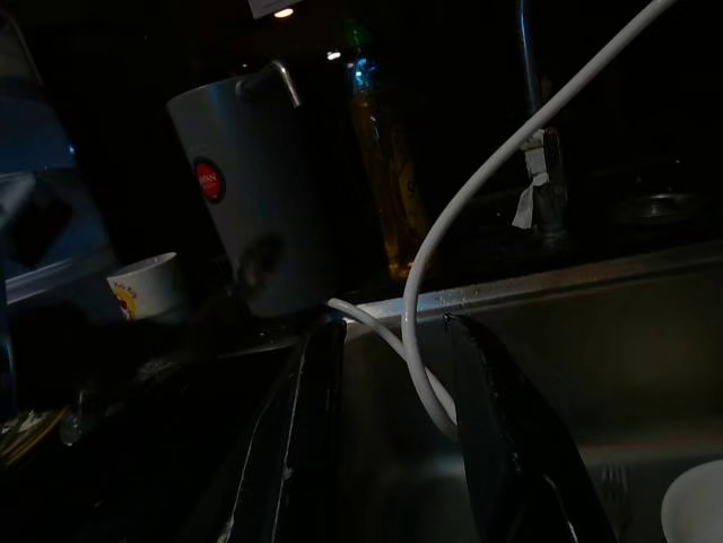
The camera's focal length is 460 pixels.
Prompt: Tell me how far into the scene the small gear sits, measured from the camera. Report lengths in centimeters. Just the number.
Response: small gear not found

